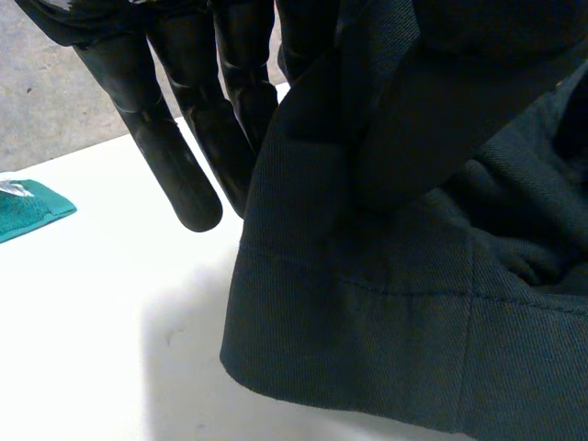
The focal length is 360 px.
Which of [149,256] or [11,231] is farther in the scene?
[11,231]

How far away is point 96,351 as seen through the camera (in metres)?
0.17

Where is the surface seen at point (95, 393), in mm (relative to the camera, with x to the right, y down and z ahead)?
(-83, 70, 148)

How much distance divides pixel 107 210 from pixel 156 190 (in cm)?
4.4

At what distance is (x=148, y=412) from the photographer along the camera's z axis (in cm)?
13.7

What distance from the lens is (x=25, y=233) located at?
11.73 inches

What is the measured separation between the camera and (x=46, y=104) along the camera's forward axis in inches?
20.74

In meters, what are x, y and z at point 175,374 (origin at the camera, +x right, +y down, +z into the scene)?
(-0.050, 0.063, 0.150)

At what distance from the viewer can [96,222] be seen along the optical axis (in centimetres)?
29.1

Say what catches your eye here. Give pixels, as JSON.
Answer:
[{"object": "garment", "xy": [387, 322]}]

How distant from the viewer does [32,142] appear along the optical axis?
0.54 m

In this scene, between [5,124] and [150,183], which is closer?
[150,183]

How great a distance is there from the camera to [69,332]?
0.599 ft

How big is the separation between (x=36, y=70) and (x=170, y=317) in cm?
52.1

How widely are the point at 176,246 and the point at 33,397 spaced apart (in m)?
0.11

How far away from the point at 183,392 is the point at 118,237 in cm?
15.7

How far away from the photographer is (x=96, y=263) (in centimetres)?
23.6

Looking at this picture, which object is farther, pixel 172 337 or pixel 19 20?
pixel 19 20
